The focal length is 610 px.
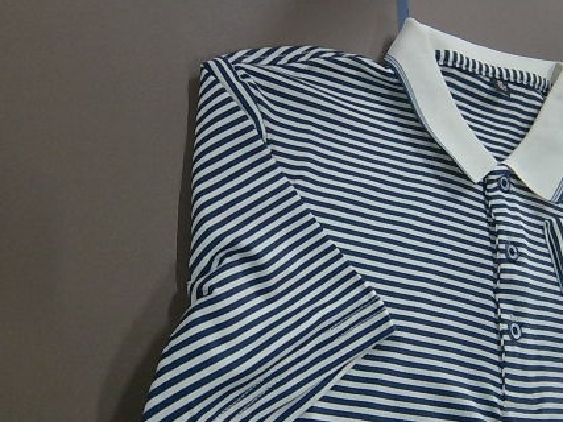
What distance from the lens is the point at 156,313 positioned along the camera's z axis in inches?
11.76

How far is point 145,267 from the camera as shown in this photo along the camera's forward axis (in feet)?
0.991

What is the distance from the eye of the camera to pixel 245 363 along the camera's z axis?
0.296 meters

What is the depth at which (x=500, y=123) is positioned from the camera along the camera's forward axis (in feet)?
1.455

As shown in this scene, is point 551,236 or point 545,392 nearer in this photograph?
point 545,392

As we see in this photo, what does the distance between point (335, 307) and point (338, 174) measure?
80 mm

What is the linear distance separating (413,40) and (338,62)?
2.32 inches

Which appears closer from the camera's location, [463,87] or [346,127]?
[346,127]

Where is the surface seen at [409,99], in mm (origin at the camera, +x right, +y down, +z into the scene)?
(82, -71, 390)

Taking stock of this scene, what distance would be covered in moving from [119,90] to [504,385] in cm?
27.7

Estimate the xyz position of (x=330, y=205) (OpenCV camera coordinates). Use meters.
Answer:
(0.028, -0.003, 0.351)

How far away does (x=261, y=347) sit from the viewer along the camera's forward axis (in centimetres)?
30.2

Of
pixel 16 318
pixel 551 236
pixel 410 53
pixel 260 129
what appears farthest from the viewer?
pixel 551 236

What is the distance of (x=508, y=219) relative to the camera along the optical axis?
0.404 metres

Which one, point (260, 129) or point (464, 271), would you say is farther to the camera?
point (464, 271)

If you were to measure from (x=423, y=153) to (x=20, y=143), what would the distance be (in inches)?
9.49

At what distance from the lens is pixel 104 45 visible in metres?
0.325

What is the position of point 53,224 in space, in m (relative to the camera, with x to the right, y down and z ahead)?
(-0.107, 0.006, 0.287)

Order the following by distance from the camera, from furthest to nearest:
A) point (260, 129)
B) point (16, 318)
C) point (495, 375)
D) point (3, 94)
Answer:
1. point (495, 375)
2. point (260, 129)
3. point (3, 94)
4. point (16, 318)

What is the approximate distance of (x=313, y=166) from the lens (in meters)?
0.354

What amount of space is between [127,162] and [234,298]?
0.289 ft

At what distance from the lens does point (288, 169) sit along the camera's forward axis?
13.64 inches

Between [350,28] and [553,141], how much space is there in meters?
0.173
